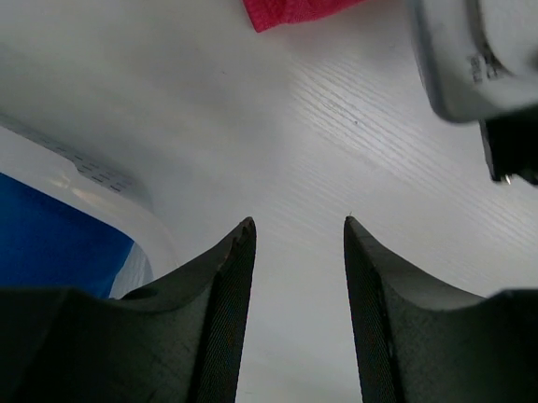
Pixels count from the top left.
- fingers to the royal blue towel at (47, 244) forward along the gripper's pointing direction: 0.9 in.
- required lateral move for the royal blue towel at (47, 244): Left.
